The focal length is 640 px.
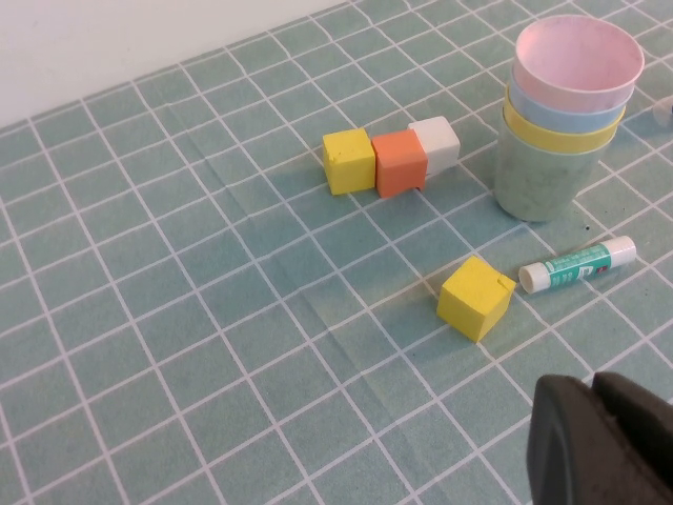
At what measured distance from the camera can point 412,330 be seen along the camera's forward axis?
1.429 ft

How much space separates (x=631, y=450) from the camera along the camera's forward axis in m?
0.087

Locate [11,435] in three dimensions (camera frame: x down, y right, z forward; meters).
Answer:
(0.108, -0.202, 0.397)

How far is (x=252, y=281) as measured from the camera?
46.2cm

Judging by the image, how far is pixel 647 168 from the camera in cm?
52.3

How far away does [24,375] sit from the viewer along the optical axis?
42.2 centimetres

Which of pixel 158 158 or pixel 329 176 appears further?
pixel 158 158

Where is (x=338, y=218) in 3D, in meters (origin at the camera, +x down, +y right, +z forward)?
(-0.033, -0.001, 0.496)

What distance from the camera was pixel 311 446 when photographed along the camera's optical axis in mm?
389

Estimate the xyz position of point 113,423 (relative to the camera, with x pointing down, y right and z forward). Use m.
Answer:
(0.101, -0.140, 0.400)

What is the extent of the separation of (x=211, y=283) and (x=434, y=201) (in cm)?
18.4

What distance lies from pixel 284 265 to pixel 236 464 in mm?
147

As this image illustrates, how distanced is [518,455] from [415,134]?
24.8 centimetres

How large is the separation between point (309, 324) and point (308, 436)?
0.079 m

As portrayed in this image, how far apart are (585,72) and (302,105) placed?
0.800 ft

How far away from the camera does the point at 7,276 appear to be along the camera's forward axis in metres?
0.469

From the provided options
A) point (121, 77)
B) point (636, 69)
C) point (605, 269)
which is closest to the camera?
point (636, 69)

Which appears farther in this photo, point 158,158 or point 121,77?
point 121,77

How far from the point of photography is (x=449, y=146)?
19.82 inches

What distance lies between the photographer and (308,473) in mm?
380

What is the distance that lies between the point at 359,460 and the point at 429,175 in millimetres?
240

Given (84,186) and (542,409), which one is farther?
(84,186)

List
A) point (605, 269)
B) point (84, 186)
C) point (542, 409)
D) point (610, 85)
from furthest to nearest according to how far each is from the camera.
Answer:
1. point (84, 186)
2. point (605, 269)
3. point (610, 85)
4. point (542, 409)
